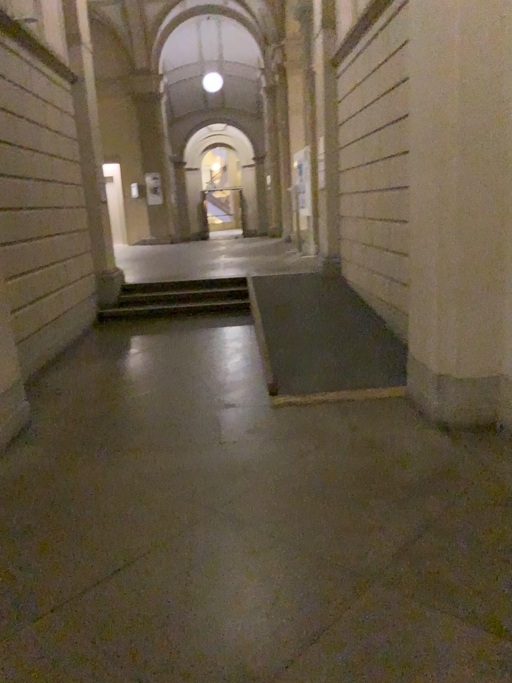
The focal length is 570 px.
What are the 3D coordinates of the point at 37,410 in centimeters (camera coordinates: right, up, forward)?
(-162, -51, 423)

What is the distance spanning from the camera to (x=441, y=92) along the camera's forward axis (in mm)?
3079

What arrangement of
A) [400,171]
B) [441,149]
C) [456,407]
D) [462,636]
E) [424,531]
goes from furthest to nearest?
[400,171]
[456,407]
[441,149]
[424,531]
[462,636]

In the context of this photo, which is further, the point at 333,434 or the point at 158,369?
the point at 158,369

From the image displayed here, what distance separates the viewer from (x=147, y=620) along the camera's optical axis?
199 cm

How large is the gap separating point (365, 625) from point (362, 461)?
4.09 ft

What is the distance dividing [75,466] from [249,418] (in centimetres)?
116

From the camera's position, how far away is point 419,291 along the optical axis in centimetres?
345

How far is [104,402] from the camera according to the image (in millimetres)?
4309

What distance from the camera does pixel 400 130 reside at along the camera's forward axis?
4.62 meters

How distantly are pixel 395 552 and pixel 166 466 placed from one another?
139 centimetres

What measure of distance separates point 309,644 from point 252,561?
507 mm

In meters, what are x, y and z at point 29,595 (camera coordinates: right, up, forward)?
(-0.85, -0.96, 2.16)

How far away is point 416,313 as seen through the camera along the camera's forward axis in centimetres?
348

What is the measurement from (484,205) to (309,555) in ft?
6.82

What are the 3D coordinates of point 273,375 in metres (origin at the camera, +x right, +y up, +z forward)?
(0.14, -0.26, 4.38)

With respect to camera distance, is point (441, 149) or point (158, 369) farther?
point (158, 369)

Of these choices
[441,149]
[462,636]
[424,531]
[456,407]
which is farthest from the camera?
[456,407]

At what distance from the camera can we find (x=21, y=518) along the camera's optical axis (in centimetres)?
273

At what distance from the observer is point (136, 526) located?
2593 millimetres

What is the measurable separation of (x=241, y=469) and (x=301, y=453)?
370 mm

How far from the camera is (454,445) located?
10.6 ft

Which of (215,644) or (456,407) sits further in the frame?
(456,407)
